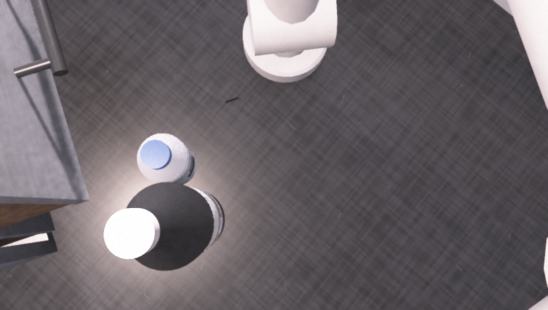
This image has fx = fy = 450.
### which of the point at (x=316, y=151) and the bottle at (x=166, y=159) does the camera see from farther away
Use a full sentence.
Between the point at (x=316, y=151) and the bottle at (x=166, y=159), the object deeper in the scene is the point at (x=316, y=151).

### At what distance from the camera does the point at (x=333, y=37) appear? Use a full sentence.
Looking through the camera, the point at (x=333, y=37) is about 0.498 m away.

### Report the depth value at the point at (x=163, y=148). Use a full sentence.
Seen from the camera, the point at (x=163, y=148) lies at a depth of 0.464 m.

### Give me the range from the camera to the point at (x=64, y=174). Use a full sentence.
The distance from the camera to the point at (x=64, y=174) comes out to 0.359 m.

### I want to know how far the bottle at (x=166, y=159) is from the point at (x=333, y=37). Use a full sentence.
The estimated distance from the point at (x=333, y=37) to the bottle at (x=166, y=159) is 0.223 m.

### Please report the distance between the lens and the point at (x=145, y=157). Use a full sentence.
The image puts the point at (x=145, y=157) at a depth of 0.462 m.

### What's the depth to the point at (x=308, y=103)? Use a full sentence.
Measured from the camera, the point at (x=308, y=103) is 0.599 m away.

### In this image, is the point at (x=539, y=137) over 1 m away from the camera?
No.

